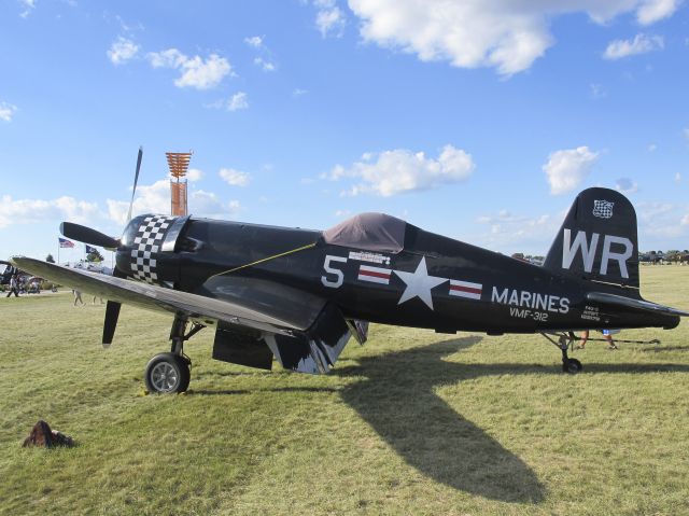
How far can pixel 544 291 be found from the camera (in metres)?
6.33

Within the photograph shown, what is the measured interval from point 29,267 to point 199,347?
4.64 m

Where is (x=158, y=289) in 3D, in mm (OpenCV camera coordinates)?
(-2102, 353, 5422)

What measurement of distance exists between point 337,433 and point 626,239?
16.0ft

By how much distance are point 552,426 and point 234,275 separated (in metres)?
4.38

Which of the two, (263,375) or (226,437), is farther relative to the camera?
(263,375)

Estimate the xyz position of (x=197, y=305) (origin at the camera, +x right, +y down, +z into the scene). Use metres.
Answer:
(-1.57, 0.50, 5.11)

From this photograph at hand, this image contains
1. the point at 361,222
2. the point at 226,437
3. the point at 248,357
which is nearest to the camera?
the point at 226,437

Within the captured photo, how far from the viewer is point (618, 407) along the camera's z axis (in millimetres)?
5000

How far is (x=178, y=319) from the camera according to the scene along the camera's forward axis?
19.0ft

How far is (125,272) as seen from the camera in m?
7.34

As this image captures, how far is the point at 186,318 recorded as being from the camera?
222 inches

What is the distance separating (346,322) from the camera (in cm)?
666

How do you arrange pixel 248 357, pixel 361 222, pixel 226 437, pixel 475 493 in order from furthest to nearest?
pixel 361 222 > pixel 248 357 > pixel 226 437 > pixel 475 493

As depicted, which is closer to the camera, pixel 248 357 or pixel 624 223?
pixel 248 357

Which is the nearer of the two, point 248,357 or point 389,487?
point 389,487

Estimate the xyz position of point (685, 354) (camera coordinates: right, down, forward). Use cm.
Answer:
(516, 147, 726)

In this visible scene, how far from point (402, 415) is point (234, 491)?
213 centimetres

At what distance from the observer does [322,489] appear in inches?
135

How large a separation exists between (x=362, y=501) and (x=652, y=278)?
35.5 m

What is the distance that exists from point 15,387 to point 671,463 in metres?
7.19

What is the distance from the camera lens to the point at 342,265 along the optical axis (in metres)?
6.48

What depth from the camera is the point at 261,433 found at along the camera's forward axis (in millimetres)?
4551
